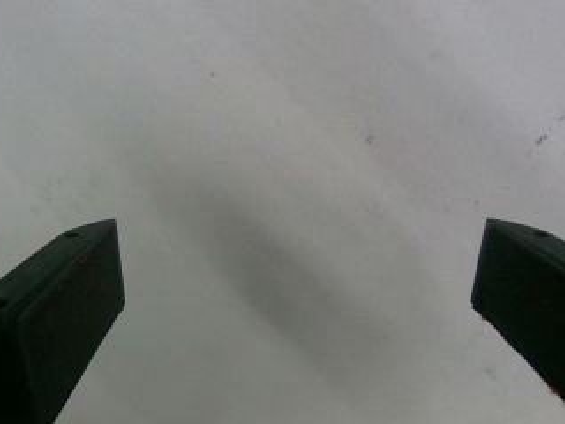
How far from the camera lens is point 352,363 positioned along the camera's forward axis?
0.453 ft

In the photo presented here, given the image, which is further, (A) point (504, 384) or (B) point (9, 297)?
(A) point (504, 384)

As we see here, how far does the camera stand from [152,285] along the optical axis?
0.456 ft

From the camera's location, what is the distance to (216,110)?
0.133 metres

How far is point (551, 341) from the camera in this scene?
0.072 meters

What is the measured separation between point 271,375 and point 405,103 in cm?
10.7

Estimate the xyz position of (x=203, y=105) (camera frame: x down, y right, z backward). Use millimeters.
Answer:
(-38, -28, -133)

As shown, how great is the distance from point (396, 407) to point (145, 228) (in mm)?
110

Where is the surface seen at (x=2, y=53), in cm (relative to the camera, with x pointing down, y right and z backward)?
(-5.8, -10.2, -13.4)

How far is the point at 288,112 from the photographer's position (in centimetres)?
13.3

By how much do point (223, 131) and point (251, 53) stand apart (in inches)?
1.11

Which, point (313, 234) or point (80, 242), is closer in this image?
point (80, 242)

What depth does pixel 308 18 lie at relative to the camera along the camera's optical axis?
130 millimetres

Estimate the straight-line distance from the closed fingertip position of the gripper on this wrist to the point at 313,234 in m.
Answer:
0.024

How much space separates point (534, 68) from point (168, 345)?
0.519ft

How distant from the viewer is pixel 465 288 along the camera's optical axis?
135 millimetres

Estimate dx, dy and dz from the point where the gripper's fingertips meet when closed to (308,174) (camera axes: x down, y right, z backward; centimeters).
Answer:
(-2.0, 0.6, -2.1)

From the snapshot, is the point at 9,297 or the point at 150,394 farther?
the point at 150,394

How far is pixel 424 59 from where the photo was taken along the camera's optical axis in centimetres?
13.0

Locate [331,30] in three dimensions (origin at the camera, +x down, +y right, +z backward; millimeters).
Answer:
(-61, 16, -130)

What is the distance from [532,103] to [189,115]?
0.377 ft

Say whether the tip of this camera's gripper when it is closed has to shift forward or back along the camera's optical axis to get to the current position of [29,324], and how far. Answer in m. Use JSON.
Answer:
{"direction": "back", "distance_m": 0.055}

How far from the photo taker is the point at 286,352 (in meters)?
0.139

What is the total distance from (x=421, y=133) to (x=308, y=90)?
0.041 m

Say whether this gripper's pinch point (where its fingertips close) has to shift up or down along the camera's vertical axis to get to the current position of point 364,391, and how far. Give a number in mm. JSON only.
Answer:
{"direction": "down", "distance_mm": 58}
